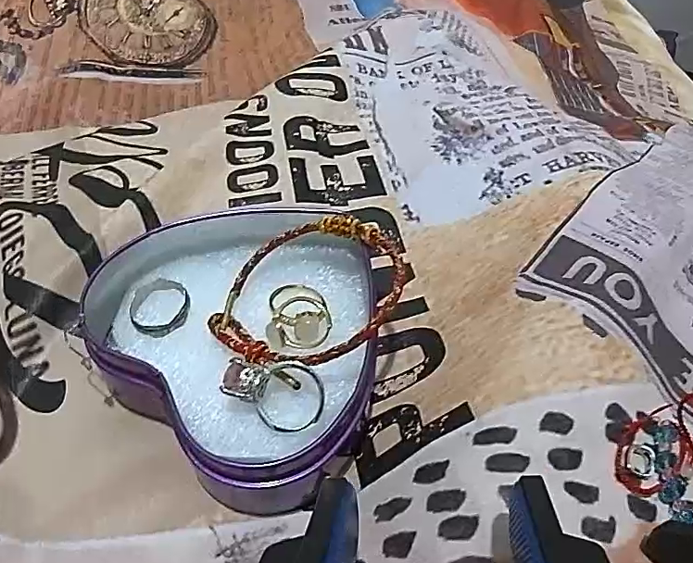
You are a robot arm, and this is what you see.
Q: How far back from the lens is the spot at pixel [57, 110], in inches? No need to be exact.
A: roughly 15 inches
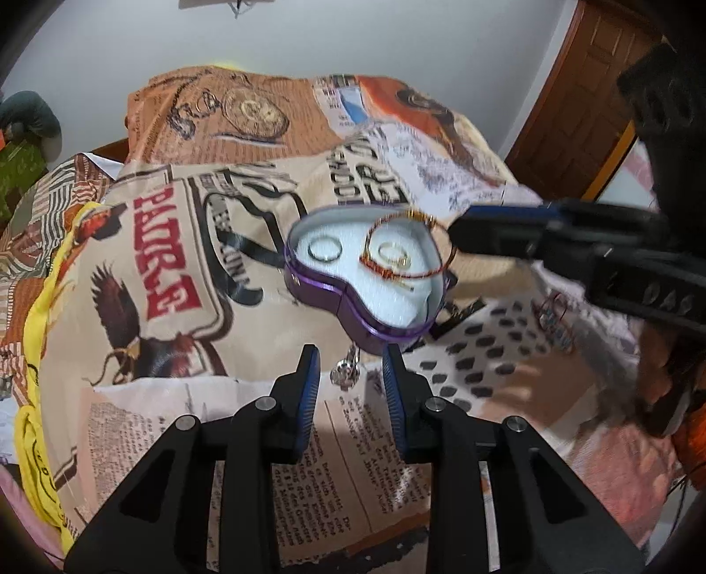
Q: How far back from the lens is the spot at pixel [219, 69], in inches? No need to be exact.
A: roughly 15 inches
